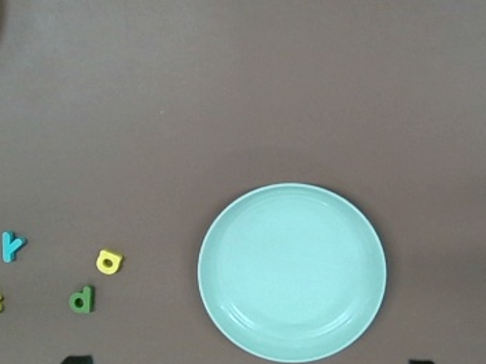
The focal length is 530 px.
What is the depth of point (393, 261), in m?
0.579
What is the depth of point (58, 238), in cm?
59.5
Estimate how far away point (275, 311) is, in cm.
59.1
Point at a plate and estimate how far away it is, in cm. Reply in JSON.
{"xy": [291, 258], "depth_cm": 57.9}
